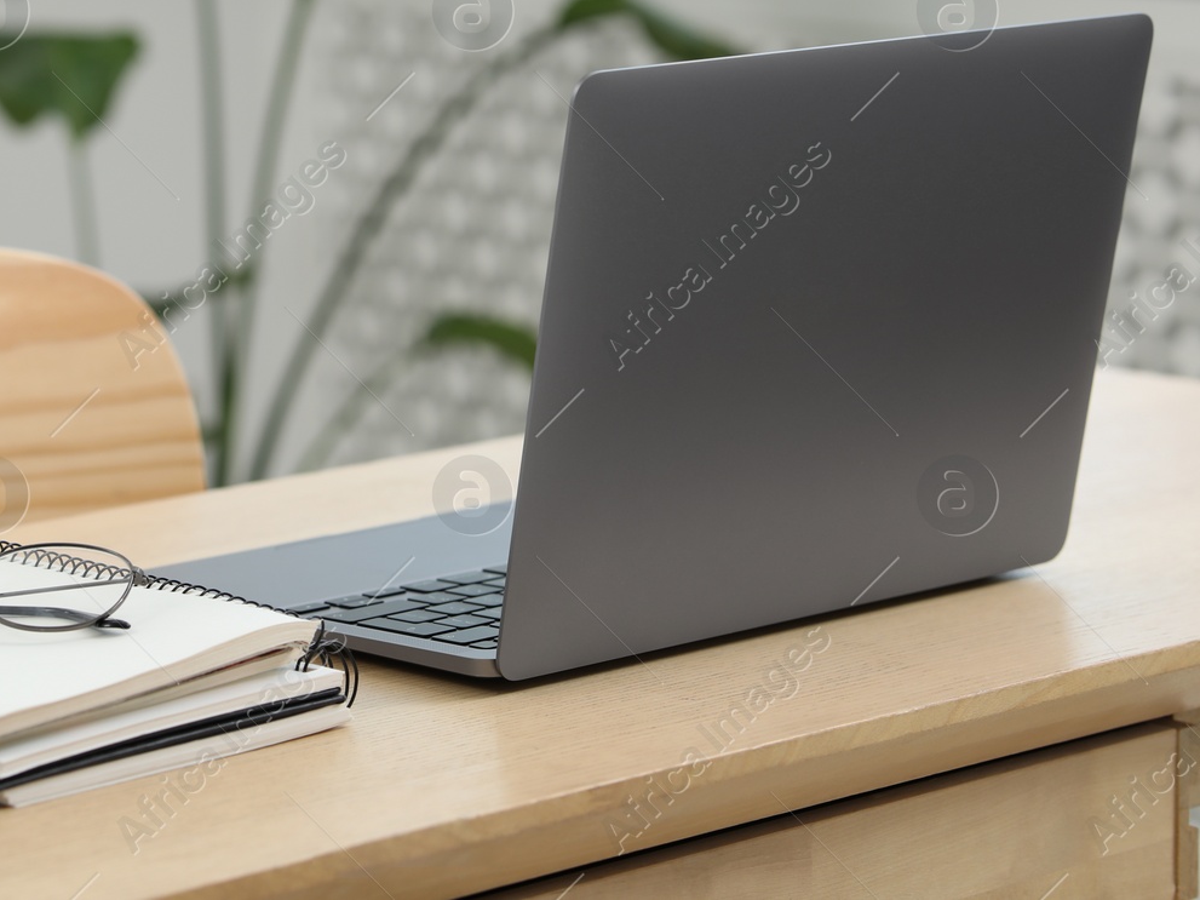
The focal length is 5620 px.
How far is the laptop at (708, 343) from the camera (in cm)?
206.4
